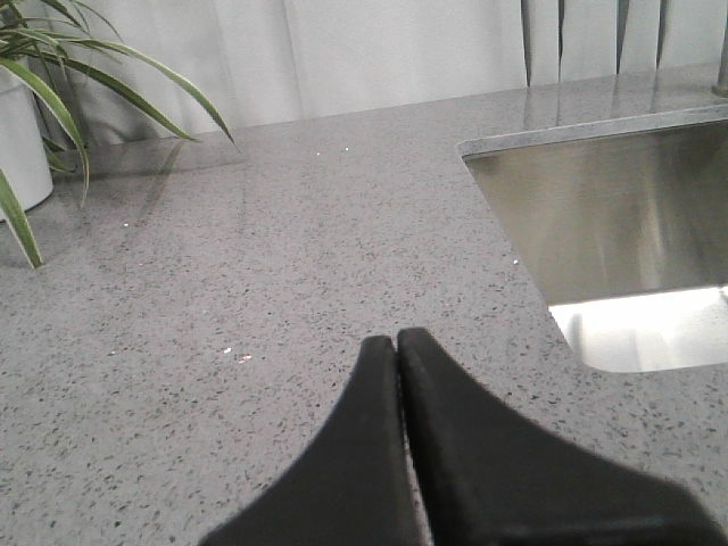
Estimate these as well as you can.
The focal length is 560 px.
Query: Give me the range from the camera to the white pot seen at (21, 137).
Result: approx. 496 mm
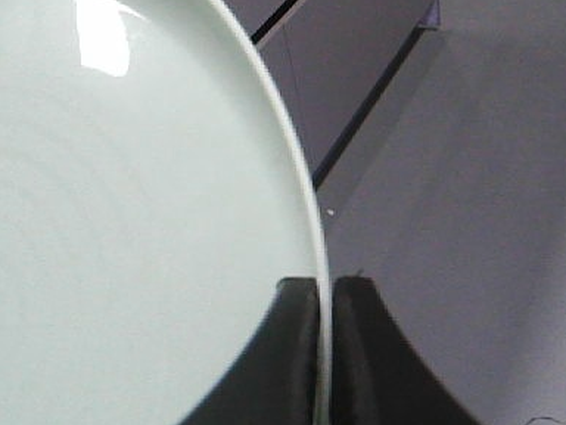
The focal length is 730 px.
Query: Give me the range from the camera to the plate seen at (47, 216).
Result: approx. 159 mm
